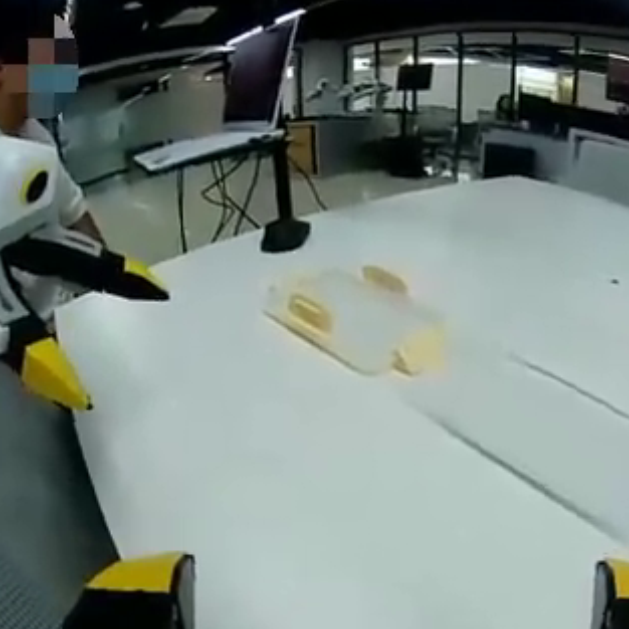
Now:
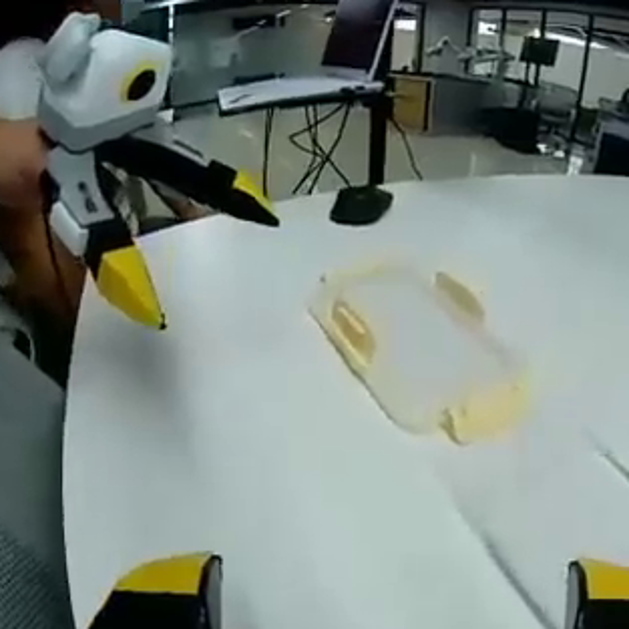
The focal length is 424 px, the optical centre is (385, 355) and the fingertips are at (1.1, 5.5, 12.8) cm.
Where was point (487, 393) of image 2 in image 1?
[423, 341]
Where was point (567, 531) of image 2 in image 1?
[514, 417]
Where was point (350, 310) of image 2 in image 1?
[305, 299]
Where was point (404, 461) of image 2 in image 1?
[368, 394]
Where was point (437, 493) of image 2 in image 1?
[401, 408]
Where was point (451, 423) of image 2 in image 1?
[402, 362]
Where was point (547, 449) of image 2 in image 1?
[480, 368]
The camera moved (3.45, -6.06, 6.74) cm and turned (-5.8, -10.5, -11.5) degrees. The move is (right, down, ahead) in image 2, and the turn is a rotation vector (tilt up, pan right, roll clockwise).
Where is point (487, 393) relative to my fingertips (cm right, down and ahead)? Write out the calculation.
Match in image 1: (423, 341)
Lens distortion: small
With the camera's turn undone = (423, 341) rotated by (5.8, 10.5, 11.5) degrees = (510, 313)
Shift in y = 313 - 393 = -80 px
Pixels from centre = 313 - 355 = -42 px
Depth = (focal length * move down - pixels from centre * move ahead) / shift = (424 * (-6.06) - (-42) * 6.74) / (-80) = (-2569.44 - (-283.08)) / (-80) = -2286.36 / (-80) = 28.6 cm
Right of the camera: about 7.1 cm
Down from the camera: about 2.6 cm
Offset = (right, down, depth) - fingertips = (7.1, 2.6, 28.6) - (1.1, 5.5, 12.8) = (6.0, -2.9, 15.8) cm
Between the fingers? no
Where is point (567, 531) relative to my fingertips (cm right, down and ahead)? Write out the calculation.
Match in image 1: (514, 417)
Lens distortion: too large to triangulate
Estimated depth: about 20.6 cm
Right of the camera: about 10.2 cm
Down from the camera: about 9.8 cm
Offset = (right, down, depth) - fingertips = (10.2, 9.8, 20.6) - (1.1, 5.5, 12.8) = (9.1, 4.3, 7.8) cm
Between the fingers? no
